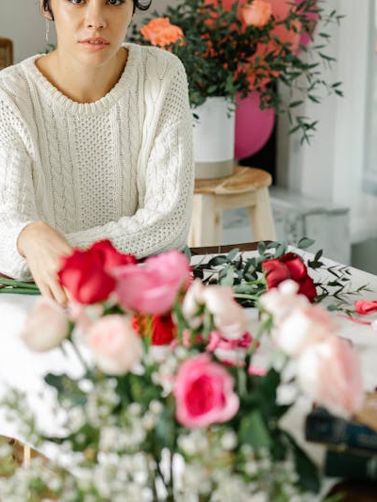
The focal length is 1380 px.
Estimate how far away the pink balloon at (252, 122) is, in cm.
358.7
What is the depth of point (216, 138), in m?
3.268
